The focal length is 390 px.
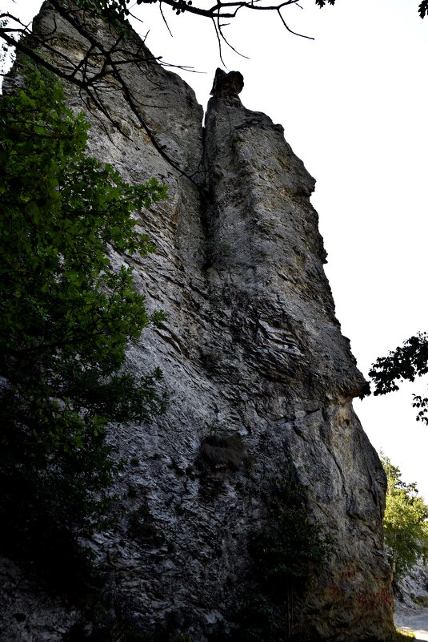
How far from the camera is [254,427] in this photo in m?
11.5

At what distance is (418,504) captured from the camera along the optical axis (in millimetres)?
29844

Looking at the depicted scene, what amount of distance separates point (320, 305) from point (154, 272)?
6.47 meters

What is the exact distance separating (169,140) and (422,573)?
41224mm

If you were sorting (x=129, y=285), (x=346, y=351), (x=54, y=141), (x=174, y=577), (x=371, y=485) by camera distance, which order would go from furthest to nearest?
(x=346, y=351) → (x=371, y=485) → (x=174, y=577) → (x=129, y=285) → (x=54, y=141)

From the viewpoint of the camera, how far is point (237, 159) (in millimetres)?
18344

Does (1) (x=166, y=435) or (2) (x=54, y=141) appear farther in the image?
(1) (x=166, y=435)

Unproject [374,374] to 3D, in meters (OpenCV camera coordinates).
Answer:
(4.39, 1.46, 10.69)

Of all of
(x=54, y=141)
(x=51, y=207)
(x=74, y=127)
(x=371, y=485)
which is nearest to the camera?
(x=51, y=207)

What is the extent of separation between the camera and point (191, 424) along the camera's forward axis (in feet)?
35.1

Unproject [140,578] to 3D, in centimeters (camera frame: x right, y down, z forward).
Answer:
(-139, 484, 737)

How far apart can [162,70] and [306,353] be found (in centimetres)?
2215

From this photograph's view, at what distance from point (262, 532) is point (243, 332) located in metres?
6.04

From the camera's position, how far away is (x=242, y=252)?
15195 mm

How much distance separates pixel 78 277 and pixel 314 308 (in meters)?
11.2

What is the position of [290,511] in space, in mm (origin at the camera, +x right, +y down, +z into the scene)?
(1826, 4574, 9398)

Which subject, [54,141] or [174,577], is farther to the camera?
[174,577]

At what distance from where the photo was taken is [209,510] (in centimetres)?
945

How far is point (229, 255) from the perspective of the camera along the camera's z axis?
15.3 m

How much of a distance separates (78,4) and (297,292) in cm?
1166

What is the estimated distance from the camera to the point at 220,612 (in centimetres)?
802

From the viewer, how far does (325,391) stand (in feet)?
40.1

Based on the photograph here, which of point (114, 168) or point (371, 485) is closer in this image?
point (371, 485)
